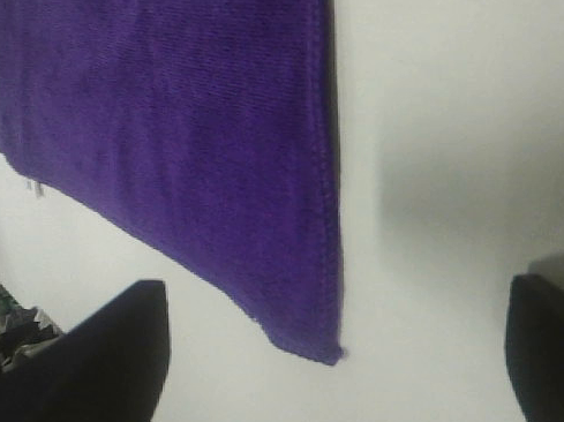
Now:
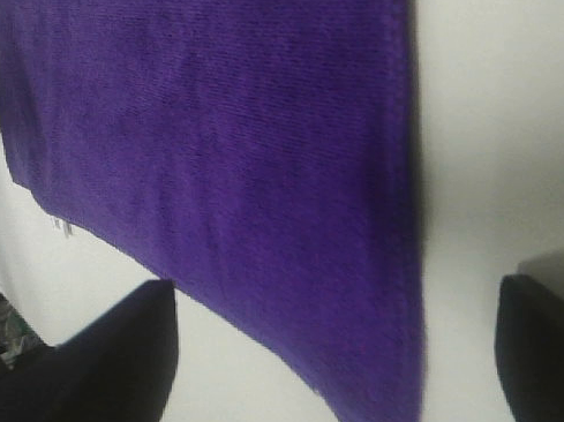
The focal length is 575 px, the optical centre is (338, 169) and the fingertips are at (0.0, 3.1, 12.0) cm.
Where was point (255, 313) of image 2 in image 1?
[204, 254]
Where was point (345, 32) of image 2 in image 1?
out of view
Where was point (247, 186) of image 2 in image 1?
[194, 133]
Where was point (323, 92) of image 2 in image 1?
[256, 41]
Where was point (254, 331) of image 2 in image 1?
[203, 271]
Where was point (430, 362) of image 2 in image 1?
[347, 283]
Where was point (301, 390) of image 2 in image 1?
[242, 319]
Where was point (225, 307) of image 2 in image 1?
[178, 251]
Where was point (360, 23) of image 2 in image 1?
out of view
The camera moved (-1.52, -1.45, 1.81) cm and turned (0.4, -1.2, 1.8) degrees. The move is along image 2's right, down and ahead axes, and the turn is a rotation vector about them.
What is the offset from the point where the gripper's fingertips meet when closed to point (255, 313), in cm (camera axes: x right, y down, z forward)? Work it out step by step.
Same point in image 1: (204, 254)
Lens distortion: small
Corrected for the turn = (204, 254) rotated by (-0.4, 1.2, -1.8) degrees = (219, 262)
Parallax in y = 262 - 313 = -51 px
Pixels from centre = 262 - 169 = 93 px
Depth = (focal length * move down - pixels from centre * move ahead) / parallax = (575 * (-1.45) - 93 * 1.81) / (-51) = (-833.75 - 168.33) / (-51) = -1002.08 / (-51) = 19.6 cm
Right of the camera = (x - centre x) * depth / focal length = (255 - 338) * 19.6 / 575 = -2.8 cm
Down from the camera = (y - centre y) * depth / focal length = (313 - 169) * 19.6 / 575 = 4.9 cm
From the fingertips = (right, down, depth) - fingertips = (-2.8, 4.9, 19.6) - (0.0, 3.1, 12.0) = (-2.8, 1.8, 7.6) cm
Is that point where the fingertips would close? no
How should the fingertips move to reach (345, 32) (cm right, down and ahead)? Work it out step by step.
Same point in image 1: out of view, so can't triangulate
Depth ~ 13.0 cm
Right of the camera = (x - centre x) * depth / focal length = (345 - 338) * 13.0 / 575 = 0.2 cm
Down from the camera = (y - centre y) * depth / focal length = (32 - 169) * 13.0 / 575 = -3.1 cm
From the fingertips = (right, down, depth) - fingertips = (0.2, -3.1, 13.0) - (0.0, 3.1, 12.0) = (0.2, -6.2, 1.0) cm
Is that point where the fingertips would close? no
